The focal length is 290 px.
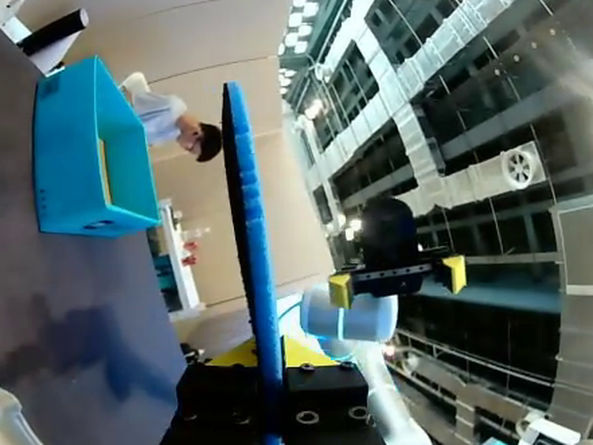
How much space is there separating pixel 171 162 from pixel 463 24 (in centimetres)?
390.4

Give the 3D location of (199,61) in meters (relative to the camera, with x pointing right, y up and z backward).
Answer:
(-0.779, 1.352, -1.996)

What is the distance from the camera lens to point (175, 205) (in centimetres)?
233.9

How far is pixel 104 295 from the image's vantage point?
0.503 m

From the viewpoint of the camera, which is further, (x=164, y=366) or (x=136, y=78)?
(x=136, y=78)

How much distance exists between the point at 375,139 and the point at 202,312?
15.344ft

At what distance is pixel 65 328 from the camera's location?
0.318 meters

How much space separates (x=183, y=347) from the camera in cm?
171.5

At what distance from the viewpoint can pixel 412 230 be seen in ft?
1.004

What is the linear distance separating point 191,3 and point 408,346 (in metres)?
7.497

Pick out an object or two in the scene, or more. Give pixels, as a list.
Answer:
- insole [252,262]

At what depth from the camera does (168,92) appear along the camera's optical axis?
2.162 meters

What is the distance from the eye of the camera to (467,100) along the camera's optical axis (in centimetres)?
353.2

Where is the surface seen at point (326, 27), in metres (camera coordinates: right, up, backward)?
(0.687, 4.006, -4.848)

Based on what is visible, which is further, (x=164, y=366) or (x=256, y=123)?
(x=256, y=123)

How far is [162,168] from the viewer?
2.417 metres

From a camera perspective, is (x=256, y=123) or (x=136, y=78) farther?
(x=256, y=123)

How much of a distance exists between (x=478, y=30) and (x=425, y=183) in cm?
264.8
